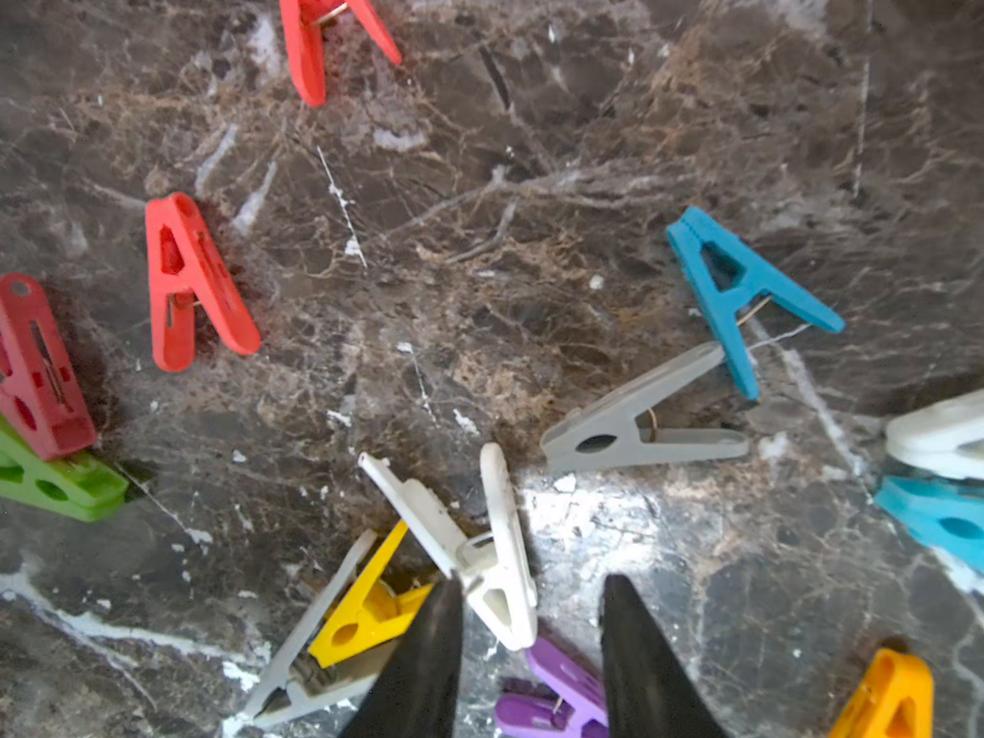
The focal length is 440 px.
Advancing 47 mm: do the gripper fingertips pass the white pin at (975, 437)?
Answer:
yes
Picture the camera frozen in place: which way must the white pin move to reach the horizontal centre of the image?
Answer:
left
